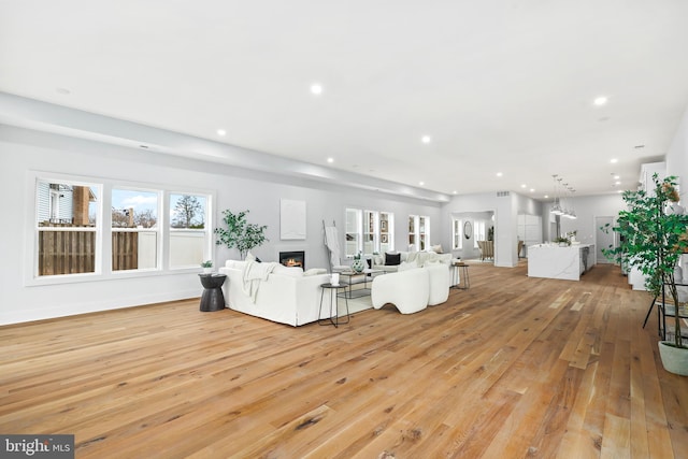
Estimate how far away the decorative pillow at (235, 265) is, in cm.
552.3
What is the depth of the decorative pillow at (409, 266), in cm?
581.6
